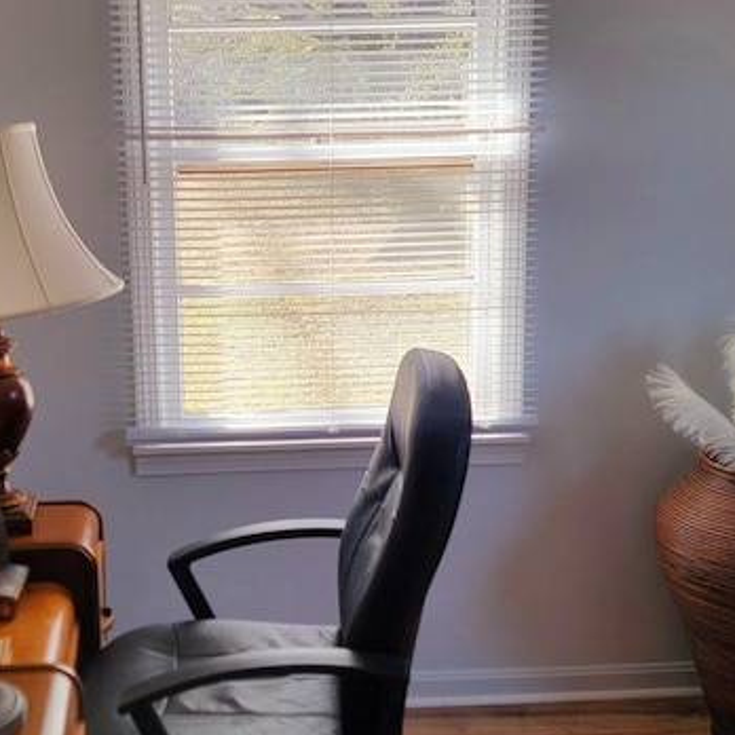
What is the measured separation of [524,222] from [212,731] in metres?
1.35

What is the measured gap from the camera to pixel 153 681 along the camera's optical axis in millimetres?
1489

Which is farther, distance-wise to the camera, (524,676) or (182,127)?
(524,676)

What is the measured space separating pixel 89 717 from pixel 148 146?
3.97 feet

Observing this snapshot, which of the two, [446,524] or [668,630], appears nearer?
[446,524]

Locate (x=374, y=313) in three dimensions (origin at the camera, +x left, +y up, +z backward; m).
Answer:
(-0.01, 0.12, -2.44)

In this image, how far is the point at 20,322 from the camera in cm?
231

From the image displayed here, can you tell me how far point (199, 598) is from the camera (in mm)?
1972

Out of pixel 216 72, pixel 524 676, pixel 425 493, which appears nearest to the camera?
pixel 425 493

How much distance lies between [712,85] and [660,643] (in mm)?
1336

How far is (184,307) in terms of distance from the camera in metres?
2.37

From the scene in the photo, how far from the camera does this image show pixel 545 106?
7.95ft

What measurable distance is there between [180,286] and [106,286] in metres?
0.65

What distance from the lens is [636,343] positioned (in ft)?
8.43

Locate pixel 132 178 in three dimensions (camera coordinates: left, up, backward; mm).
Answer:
(517, 415, -2282)

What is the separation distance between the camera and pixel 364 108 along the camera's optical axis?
7.68ft

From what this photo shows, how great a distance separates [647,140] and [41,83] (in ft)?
4.47

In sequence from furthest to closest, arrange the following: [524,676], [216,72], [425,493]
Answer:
[524,676] > [216,72] > [425,493]

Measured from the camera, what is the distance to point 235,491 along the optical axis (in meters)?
2.47

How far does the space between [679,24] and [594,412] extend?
0.90 metres

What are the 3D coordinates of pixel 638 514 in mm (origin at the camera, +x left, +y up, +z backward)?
(-645, -351, -2653)

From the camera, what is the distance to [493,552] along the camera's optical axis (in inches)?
103

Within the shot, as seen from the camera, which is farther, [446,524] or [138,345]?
[138,345]
